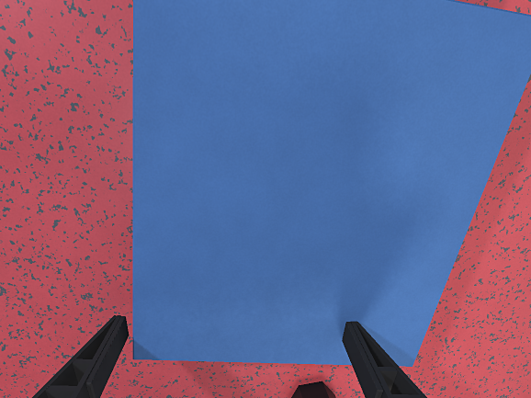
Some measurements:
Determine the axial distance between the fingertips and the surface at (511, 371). Approx. 3.1cm
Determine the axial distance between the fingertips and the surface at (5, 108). Approx. 1.8cm
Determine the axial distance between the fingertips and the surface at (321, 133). Approx. 0.6cm
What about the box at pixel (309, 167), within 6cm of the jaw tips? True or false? False
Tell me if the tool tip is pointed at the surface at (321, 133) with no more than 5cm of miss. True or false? False
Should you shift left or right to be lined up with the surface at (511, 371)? Right
